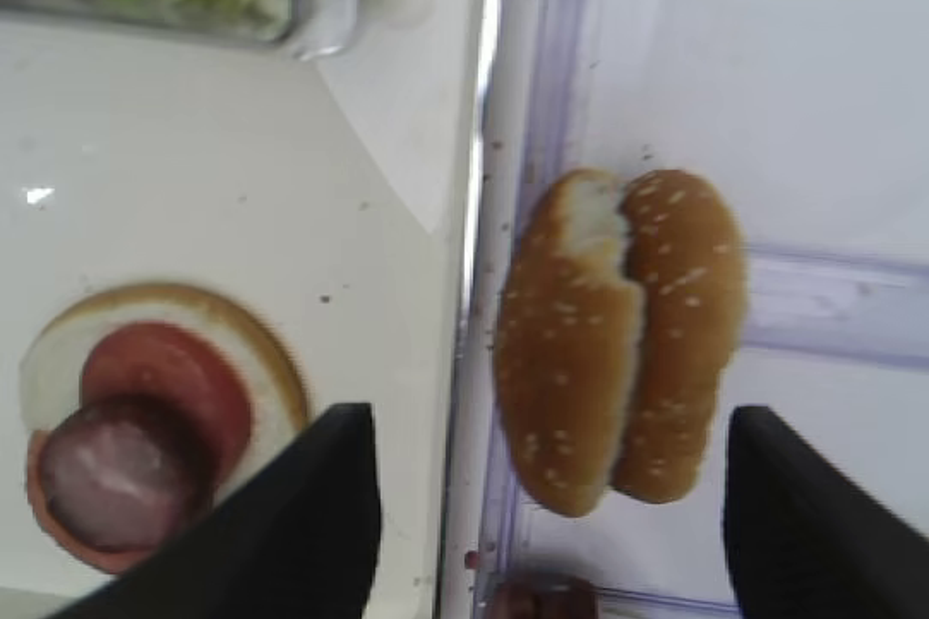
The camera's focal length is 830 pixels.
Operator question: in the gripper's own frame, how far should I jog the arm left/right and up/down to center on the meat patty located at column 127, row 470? Shift 0.124 m to the left and 0.080 m down.
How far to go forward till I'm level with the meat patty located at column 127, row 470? It's 0.108 m.
